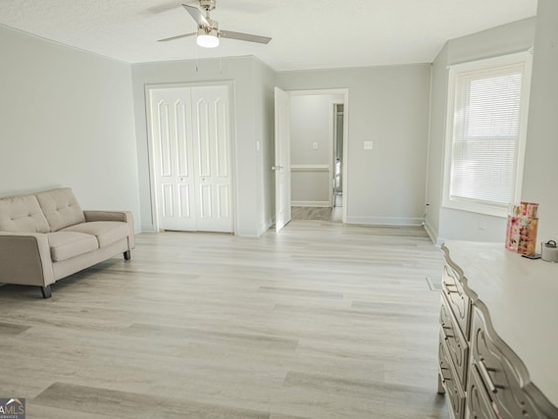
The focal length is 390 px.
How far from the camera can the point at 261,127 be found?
219 inches

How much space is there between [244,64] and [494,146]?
3.28 meters

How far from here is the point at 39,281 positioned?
3346 mm

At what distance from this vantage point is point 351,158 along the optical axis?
20.8 feet

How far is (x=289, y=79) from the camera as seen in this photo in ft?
20.9

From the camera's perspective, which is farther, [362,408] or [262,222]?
[262,222]

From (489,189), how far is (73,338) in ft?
14.1

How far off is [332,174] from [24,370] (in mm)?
6576

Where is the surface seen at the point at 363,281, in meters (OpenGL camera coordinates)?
(0.82, -0.69, -3.77)

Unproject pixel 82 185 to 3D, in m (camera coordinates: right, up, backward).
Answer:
(-2.46, 0.30, -4.86)

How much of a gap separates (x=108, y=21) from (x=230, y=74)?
1929 millimetres

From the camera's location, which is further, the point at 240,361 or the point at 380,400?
the point at 240,361

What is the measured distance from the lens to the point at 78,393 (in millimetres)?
2093

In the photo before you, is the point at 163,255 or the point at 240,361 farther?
the point at 163,255

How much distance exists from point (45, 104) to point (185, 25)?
5.95 ft

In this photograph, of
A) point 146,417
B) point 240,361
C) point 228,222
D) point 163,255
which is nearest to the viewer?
point 146,417

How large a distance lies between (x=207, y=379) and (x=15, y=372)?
1.16 m

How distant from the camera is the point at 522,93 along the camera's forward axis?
3.93 meters

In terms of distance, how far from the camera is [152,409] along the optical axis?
6.45 feet

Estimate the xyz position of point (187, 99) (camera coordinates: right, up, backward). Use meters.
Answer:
(-1.33, 1.60, -5.67)

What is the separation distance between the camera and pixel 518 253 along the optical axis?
182 centimetres

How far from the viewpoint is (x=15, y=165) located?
12.8 ft

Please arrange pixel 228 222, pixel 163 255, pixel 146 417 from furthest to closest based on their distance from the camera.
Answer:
pixel 228 222, pixel 163 255, pixel 146 417
